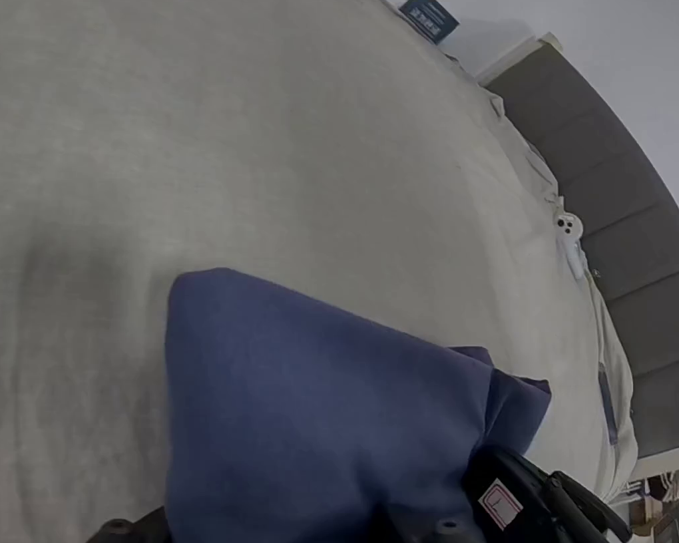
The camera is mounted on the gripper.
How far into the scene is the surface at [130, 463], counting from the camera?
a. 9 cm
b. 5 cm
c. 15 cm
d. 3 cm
a. 9 cm
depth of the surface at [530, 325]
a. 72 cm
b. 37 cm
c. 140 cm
b. 37 cm
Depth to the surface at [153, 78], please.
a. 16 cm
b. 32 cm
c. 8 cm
a. 16 cm
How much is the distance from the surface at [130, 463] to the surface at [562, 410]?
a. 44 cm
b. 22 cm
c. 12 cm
a. 44 cm
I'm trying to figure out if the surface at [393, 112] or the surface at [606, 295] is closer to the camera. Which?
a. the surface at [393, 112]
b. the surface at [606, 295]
a. the surface at [393, 112]
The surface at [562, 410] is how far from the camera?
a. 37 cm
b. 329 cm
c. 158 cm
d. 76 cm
a. 37 cm
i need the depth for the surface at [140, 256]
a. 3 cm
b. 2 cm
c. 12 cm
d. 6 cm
c. 12 cm
